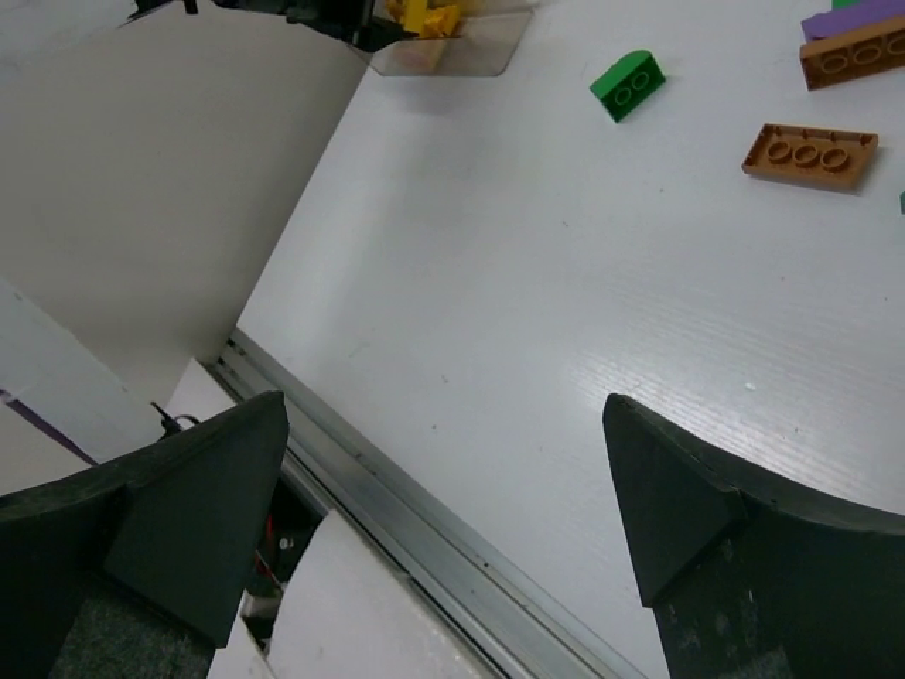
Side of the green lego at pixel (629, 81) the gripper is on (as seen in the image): left
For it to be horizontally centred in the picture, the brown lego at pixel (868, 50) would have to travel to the left.
